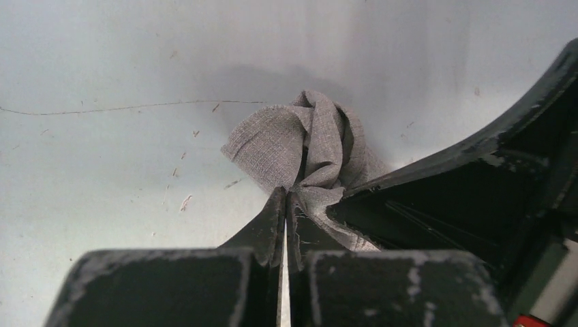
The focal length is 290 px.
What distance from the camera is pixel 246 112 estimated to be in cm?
18.0

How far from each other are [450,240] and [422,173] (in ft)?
0.095

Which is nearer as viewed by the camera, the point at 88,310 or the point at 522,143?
the point at 88,310

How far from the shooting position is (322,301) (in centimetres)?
3.1

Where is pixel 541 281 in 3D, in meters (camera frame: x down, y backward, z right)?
(0.035, -0.086, 0.074)

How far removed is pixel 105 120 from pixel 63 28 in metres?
0.053

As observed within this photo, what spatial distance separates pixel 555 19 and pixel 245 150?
9.44 inches

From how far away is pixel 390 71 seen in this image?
0.630 feet

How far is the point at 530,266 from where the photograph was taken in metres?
0.088

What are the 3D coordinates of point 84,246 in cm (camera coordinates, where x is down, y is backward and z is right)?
(4.9, -17.3, -12.3)

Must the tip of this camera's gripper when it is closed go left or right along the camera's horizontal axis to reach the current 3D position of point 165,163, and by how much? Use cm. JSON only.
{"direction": "left", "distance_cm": 7.4}

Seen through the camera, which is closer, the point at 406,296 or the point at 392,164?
the point at 406,296

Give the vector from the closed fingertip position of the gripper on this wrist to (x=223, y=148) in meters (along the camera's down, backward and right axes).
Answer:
(-0.026, -0.006, -0.034)

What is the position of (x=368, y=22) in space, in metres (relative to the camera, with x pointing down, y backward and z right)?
(-0.090, -0.186, 0.050)

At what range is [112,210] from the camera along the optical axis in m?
0.173

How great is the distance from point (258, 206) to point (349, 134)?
73mm

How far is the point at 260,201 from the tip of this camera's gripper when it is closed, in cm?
4.3

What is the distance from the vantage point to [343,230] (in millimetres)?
161

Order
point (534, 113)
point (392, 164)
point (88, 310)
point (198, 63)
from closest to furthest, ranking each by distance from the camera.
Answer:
point (88, 310)
point (534, 113)
point (198, 63)
point (392, 164)

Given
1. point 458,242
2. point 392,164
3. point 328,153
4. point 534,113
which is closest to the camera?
point 534,113

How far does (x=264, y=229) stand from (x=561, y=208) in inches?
3.47

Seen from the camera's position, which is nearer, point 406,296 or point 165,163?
point 406,296

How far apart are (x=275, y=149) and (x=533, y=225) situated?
10.6 centimetres

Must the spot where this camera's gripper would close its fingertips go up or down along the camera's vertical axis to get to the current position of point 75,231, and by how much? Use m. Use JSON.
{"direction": "down", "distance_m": 0.022}

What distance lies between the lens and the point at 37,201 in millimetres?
166

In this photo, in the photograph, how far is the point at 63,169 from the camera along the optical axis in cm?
16.6

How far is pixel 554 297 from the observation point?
85 mm
